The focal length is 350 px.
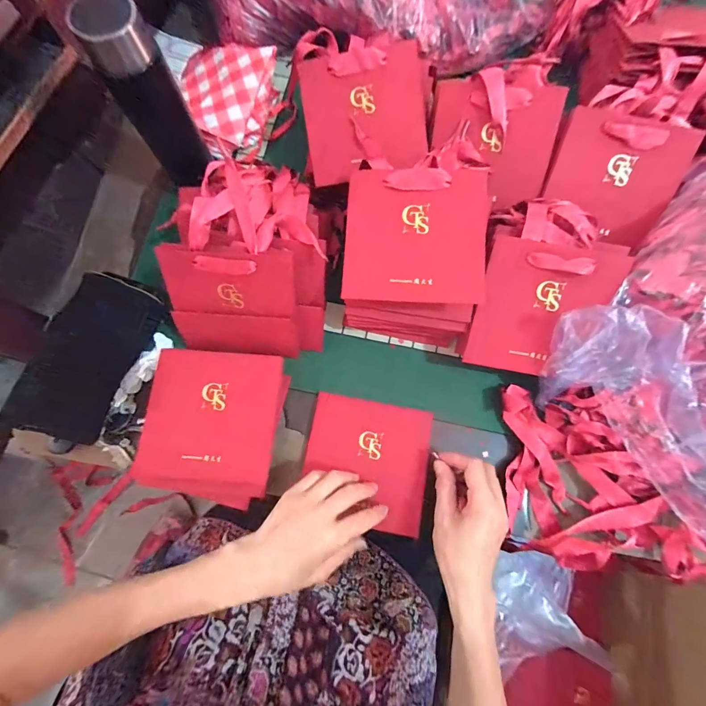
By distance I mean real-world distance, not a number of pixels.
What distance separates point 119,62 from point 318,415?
39.7 cm

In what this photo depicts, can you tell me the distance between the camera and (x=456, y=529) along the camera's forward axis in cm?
33.1

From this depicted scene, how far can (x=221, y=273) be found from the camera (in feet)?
1.190

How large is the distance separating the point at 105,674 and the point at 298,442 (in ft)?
0.946

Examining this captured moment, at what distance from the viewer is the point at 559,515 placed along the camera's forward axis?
40.0 cm

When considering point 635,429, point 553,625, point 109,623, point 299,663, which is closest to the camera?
point 109,623

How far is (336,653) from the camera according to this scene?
1.325 feet

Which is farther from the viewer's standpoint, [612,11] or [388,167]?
[612,11]

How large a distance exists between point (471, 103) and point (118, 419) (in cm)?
55.6

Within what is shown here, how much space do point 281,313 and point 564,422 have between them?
354 mm

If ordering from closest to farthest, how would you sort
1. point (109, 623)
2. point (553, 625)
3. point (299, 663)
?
point (109, 623), point (299, 663), point (553, 625)

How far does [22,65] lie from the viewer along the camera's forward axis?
34.0cm

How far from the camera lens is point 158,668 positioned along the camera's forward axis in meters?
0.338

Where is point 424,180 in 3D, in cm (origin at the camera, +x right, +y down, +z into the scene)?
(7.3, -17.7, 35.7)

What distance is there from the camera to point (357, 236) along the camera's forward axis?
0.358m

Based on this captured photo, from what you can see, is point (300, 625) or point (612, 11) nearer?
point (300, 625)

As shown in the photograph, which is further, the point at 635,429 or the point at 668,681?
the point at 668,681

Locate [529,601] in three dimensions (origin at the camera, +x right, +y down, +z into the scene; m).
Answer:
(0.247, 0.349, 0.485)

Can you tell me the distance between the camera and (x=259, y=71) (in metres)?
0.475

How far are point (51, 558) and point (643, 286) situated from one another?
1.366 m

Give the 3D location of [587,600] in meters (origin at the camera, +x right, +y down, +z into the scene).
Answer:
(0.476, 0.501, 0.702)

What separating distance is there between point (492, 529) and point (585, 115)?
0.452 m

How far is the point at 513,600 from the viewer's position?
507 mm
